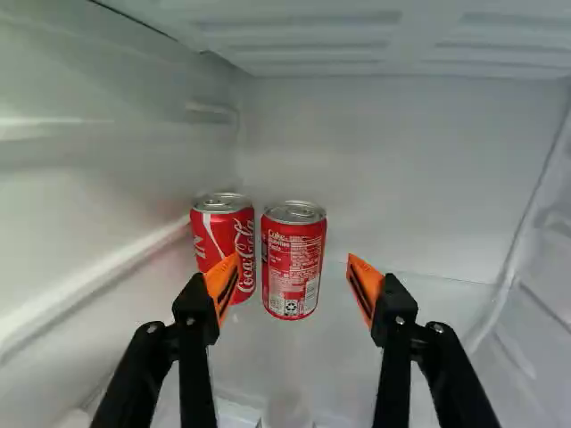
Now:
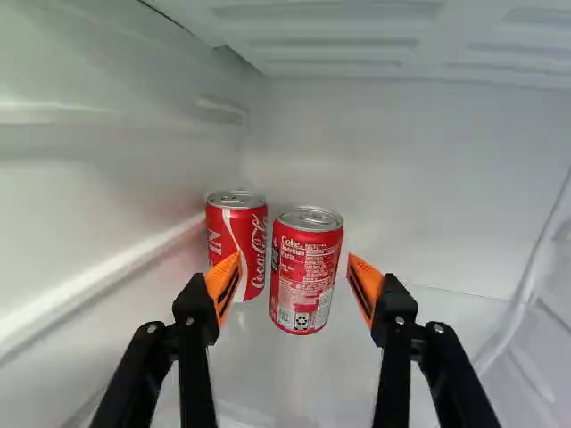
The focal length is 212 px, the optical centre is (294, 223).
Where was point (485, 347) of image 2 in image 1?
[472, 329]
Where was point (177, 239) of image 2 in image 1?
[170, 238]
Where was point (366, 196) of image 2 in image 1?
[353, 189]
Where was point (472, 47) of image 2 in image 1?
[439, 46]
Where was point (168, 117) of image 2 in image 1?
[158, 122]
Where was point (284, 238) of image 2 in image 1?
[270, 231]
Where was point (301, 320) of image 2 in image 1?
[290, 306]
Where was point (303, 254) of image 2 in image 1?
[289, 245]
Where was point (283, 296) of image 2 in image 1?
[273, 285]
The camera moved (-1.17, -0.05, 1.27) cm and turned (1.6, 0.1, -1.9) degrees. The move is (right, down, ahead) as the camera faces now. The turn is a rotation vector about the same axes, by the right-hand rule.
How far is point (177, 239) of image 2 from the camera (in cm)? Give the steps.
In image 1: (170, 238)
Lens distortion: small
With the camera's turn undone = (170, 238) rotated by (-1.6, -0.1, 1.9) degrees = (169, 240)
Parallax in x = 169 - 177 = -8 px, too small to triangulate
Estimated depth ≈ 17.8 cm
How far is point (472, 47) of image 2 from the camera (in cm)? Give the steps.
In image 1: (439, 46)
Lens distortion: too large to triangulate
Estimated depth ≈ 13.1 cm
